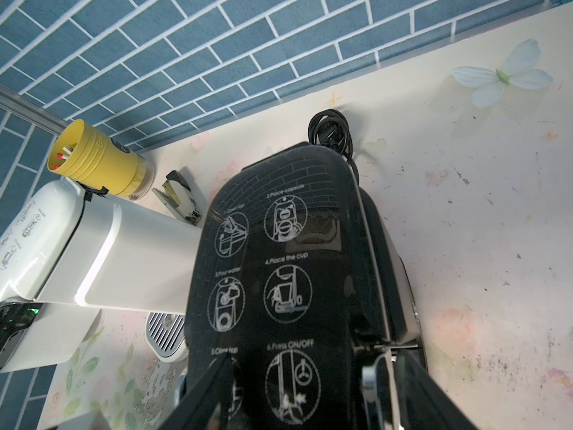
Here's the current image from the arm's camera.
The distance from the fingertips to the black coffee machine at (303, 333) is 0.015 m.
